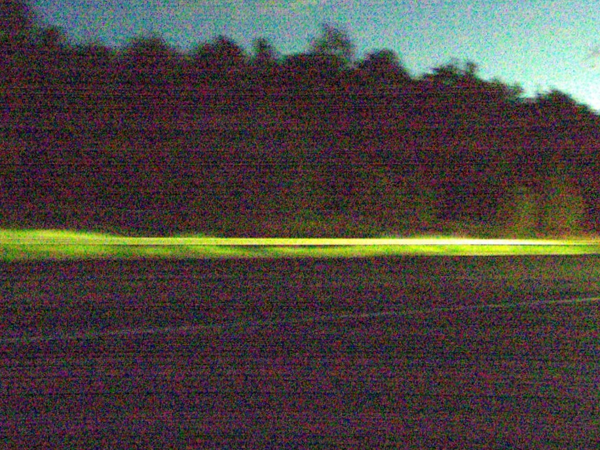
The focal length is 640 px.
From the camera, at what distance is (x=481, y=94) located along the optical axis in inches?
2785

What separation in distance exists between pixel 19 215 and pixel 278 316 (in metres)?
26.2

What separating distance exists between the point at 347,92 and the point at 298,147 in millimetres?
30759

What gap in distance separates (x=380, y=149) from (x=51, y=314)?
56.0 meters

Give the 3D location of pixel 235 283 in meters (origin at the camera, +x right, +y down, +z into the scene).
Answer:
(-1.12, 0.95, 10.96)

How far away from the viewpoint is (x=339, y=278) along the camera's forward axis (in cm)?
1232

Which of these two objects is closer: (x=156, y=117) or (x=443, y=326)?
(x=443, y=326)

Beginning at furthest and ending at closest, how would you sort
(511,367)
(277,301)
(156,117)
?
(156,117)
(277,301)
(511,367)

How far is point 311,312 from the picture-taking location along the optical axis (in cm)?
1079

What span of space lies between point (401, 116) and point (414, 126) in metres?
2.59

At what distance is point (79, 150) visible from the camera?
45092 mm

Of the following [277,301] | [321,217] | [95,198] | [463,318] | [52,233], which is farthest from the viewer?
[321,217]

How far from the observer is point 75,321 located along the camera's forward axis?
8.90 metres

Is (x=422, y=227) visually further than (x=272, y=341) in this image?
Yes

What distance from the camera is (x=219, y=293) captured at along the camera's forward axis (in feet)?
35.0

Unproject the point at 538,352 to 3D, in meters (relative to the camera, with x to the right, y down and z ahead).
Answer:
(2.79, 1.45, 8.04)

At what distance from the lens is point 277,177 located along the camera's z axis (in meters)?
37.3

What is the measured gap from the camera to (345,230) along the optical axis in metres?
43.5

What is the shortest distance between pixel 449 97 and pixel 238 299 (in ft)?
208

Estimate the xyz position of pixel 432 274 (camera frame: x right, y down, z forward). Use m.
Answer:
(2.71, 0.99, 13.79)

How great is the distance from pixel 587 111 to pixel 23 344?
86.7m

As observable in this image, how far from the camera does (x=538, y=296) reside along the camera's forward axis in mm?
14426

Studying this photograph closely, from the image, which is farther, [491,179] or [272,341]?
[491,179]
